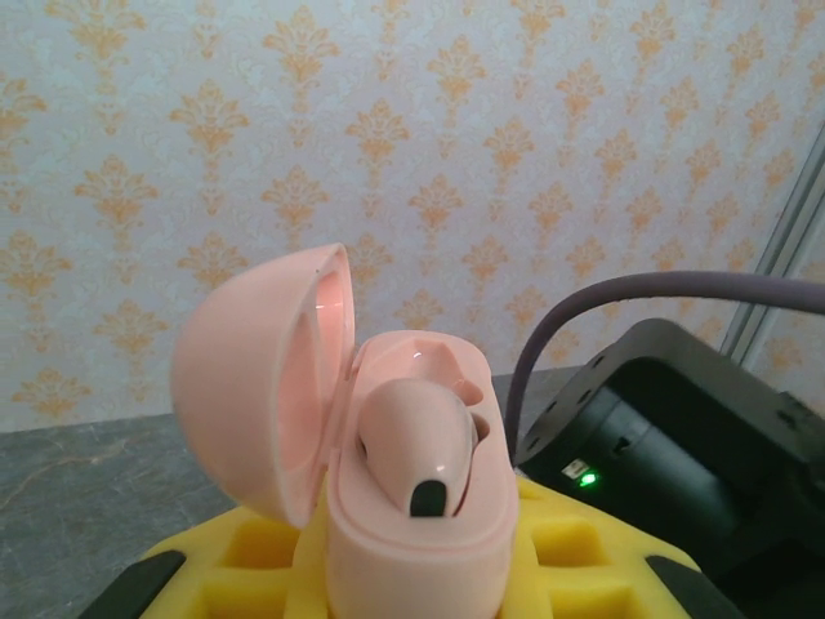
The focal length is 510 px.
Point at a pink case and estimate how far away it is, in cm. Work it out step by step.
Pixel: (271, 387)
Opposite edges: (227, 283), (503, 590)
Size in pixels = √((503 - 227)² + (590 - 283)²) = 413 px
Real size ≈ 4.8 cm
Distance from the camera = focal length × real size / size in pixels = 510 × 4.8 / 413 = 5.9 cm
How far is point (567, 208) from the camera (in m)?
0.58
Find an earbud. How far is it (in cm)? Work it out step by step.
Pixel: (417, 428)
Opposite edges: (399, 509), (429, 382)
Size in pixels = √((429 - 399)² + (509 - 382)²) = 130 px
Real size ≈ 1.5 cm
Distance from the camera = focal length × real size / size in pixels = 510 × 1.5 / 130 = 5.9 cm
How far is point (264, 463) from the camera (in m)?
0.06
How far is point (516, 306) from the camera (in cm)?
61.7
